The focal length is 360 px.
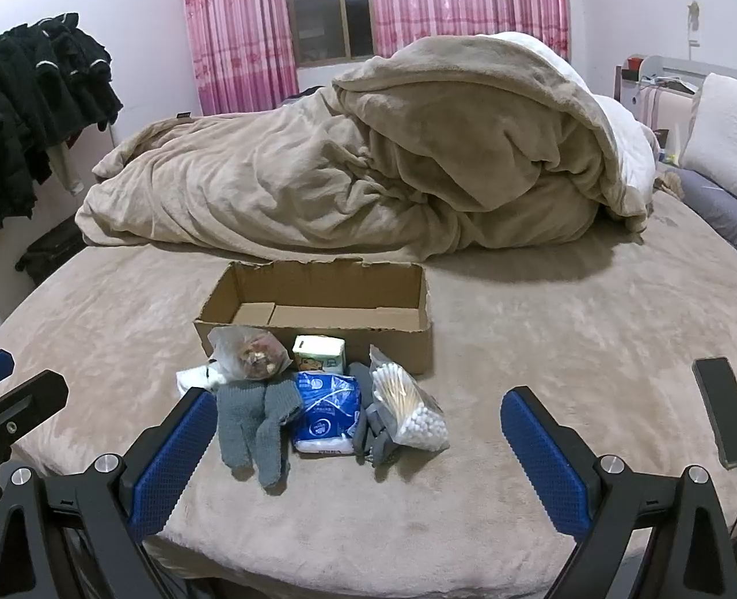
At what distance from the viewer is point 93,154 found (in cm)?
143.6

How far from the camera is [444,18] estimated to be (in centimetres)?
199.7

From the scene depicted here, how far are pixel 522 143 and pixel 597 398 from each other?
322 millimetres

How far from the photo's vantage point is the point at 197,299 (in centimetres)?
51.3

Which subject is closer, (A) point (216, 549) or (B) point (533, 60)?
(A) point (216, 549)

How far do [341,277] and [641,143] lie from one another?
866mm

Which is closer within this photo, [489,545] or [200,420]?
[200,420]

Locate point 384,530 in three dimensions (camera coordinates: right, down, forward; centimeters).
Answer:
(1.5, 19.0, 24.8)

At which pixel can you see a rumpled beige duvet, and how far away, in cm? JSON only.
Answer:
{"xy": [364, 169], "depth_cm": 55.2}

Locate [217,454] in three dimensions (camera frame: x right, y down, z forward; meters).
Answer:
(-0.148, 0.155, 0.306)

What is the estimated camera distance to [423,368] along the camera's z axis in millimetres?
374

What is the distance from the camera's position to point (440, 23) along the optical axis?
2.025 meters

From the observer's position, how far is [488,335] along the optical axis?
41.7cm

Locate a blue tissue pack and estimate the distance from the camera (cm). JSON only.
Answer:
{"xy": [327, 411], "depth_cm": 30.9}

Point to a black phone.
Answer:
(724, 411)

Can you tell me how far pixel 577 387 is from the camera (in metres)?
0.337

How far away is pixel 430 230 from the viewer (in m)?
0.556

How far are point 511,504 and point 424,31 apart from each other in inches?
112.53

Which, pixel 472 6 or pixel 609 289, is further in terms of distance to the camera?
pixel 472 6

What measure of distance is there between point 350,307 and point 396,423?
216mm

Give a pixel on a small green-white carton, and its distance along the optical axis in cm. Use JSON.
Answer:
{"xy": [319, 353], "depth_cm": 32.9}
